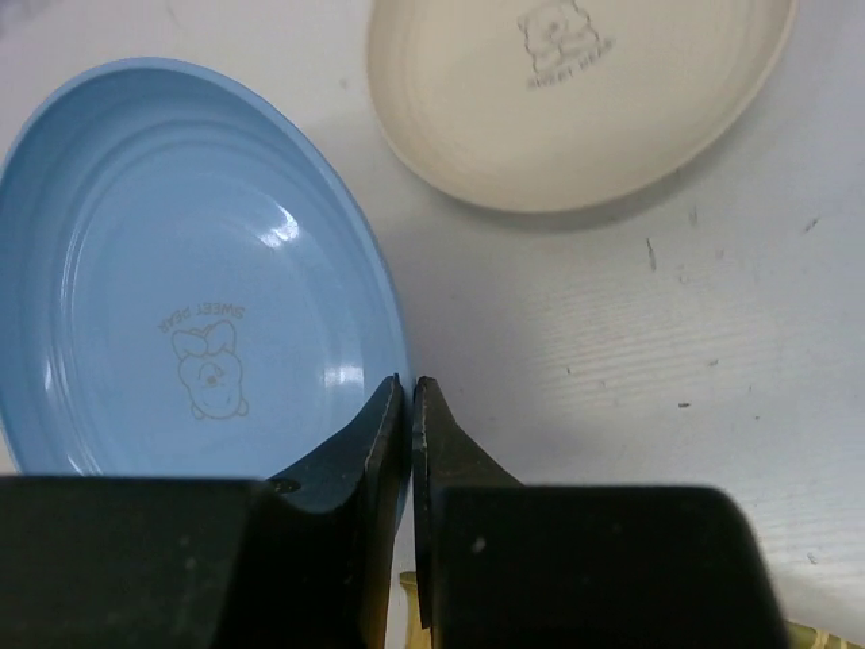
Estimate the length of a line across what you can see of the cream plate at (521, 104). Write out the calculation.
Real size ~ 17.4 cm
Edge pixels: (375, 106), (746, 106)
Size in the image = 746 - 375 = 371 px
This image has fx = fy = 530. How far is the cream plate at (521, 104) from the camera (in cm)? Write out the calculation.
Distance from the camera = focal length * real size / size in the image = 530 * 17.4 / 371 = 24.9 cm
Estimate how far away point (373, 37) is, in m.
0.285
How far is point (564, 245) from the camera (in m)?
0.255
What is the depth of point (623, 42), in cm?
25.2
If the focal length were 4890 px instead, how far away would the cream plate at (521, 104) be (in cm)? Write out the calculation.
Distance from the camera = focal length * real size / size in the image = 4890 * 17.4 / 371 = 229.3 cm
